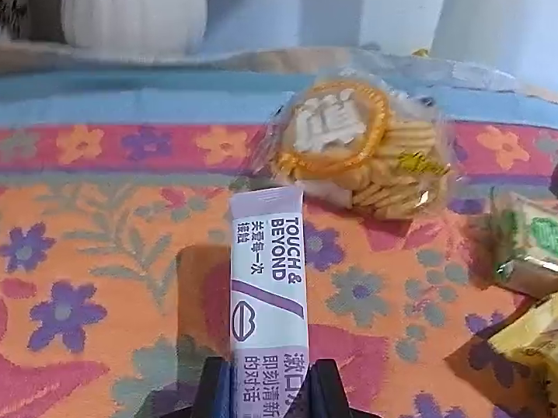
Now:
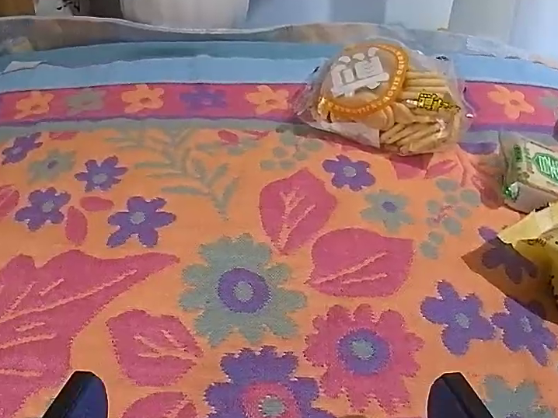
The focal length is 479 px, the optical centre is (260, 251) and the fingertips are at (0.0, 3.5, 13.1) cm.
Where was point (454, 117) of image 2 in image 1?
[440, 179]
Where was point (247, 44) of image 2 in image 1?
[201, 75]
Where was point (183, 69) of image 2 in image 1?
[127, 106]
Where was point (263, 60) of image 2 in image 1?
[219, 95]
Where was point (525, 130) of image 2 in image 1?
[520, 184]
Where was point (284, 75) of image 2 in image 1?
[243, 114]
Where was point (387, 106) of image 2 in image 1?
[362, 165]
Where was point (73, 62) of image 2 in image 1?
[7, 97]
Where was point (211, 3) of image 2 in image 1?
[162, 25]
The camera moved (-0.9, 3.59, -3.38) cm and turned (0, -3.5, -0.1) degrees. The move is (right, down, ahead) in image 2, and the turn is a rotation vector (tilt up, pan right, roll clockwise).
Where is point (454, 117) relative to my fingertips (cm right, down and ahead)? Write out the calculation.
In image 1: (440, 179)
Lens distortion: too large to triangulate
Depth by eye ≈ 21.7 cm
Right of the camera ≈ 9.6 cm
Down from the camera ≈ -6.6 cm
Offset = (right, down, depth) − fingertips = (9.6, -6.6, 21.7) − (0.0, 3.5, 13.1) = (9.6, -10.1, 8.6) cm
Is that point where the fingertips would close? no
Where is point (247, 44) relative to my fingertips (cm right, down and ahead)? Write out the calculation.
In image 1: (201, 75)
Lens distortion: too large to triangulate
Depth by eye ≈ 29.9 cm
Right of the camera ≈ -0.9 cm
Down from the camera ≈ -13.8 cm
Offset = (right, down, depth) − fingertips = (-0.9, -13.8, 29.9) − (0.0, 3.5, 13.1) = (-0.9, -17.3, 16.8) cm
Is that point where the fingertips would close? no
